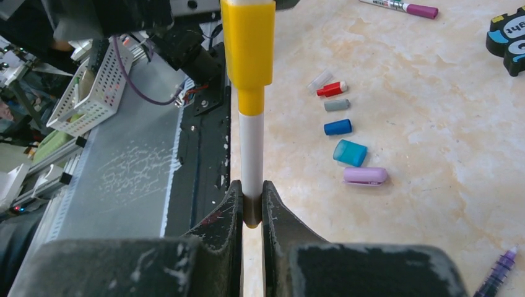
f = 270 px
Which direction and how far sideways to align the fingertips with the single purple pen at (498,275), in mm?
It's 178 mm to the right.
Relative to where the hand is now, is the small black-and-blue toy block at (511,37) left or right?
Easy: right.
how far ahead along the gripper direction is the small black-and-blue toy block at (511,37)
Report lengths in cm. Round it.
Approximately 17 cm.
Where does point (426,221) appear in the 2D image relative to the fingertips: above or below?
In the 2D image, point (426,221) is below the fingertips.
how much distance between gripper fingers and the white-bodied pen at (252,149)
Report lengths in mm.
The gap is 49 mm.
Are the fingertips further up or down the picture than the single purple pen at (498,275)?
In the picture, the fingertips appear further up.
